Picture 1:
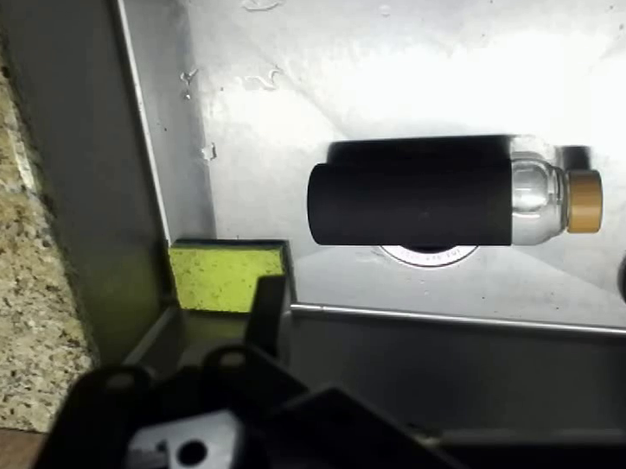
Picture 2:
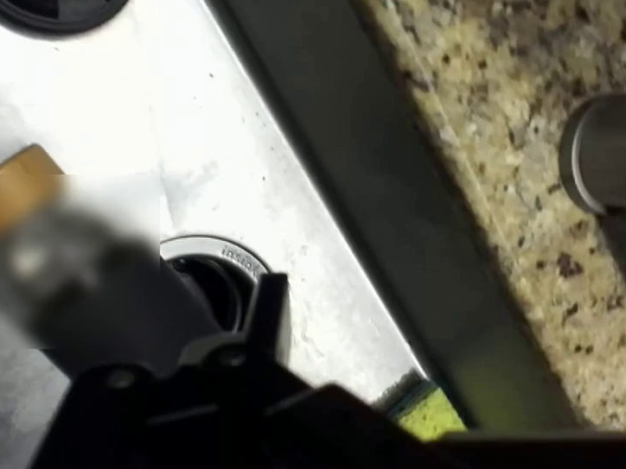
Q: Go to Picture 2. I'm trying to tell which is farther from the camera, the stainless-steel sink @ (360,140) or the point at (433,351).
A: point at (433,351)
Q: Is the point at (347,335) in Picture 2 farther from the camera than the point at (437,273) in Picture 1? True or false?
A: False
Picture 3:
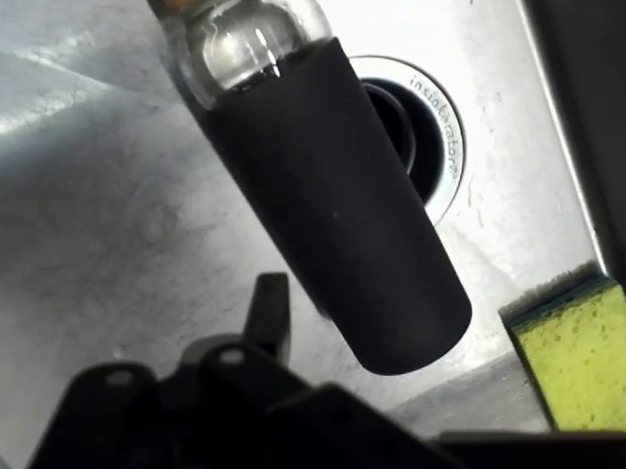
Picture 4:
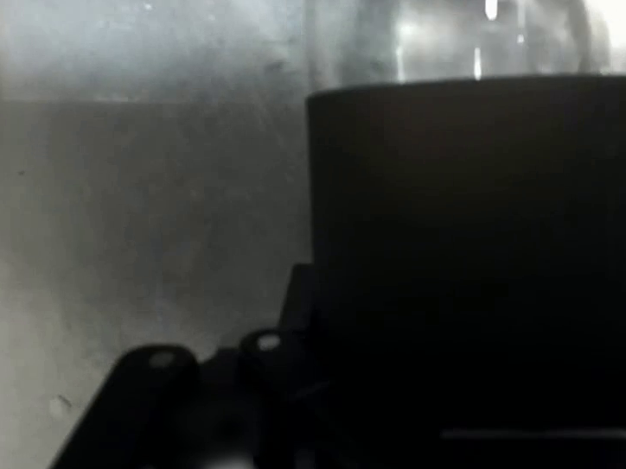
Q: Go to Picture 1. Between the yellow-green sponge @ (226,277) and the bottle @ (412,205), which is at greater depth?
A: yellow-green sponge
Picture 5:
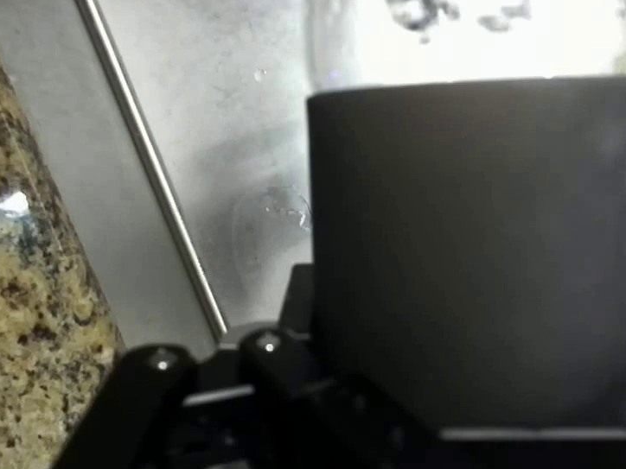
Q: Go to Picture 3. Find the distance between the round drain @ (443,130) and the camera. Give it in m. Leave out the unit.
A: 0.376
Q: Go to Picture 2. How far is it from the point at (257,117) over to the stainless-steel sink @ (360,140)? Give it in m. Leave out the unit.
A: 0.089
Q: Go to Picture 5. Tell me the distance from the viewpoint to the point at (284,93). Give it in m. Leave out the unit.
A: 0.469
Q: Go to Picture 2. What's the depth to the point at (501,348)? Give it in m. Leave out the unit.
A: 0.352
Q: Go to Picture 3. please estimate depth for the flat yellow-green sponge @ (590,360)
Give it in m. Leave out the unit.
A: 0.420
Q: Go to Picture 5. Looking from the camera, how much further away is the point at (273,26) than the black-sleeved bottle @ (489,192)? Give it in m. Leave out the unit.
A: 0.360
